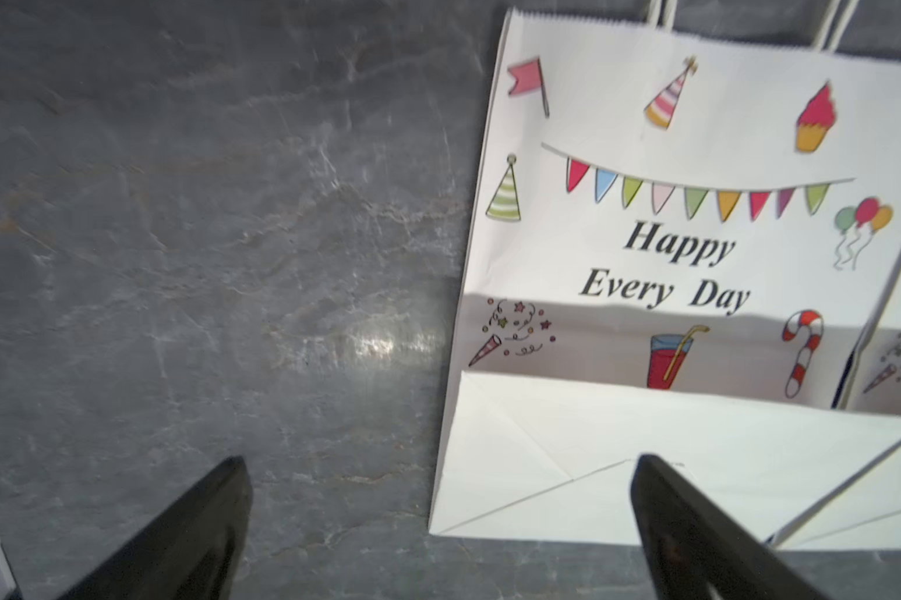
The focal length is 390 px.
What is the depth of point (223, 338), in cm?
20.0
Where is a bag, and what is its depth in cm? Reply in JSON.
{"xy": [706, 181], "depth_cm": 18.4}
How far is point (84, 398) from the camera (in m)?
0.208
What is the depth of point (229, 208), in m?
0.181
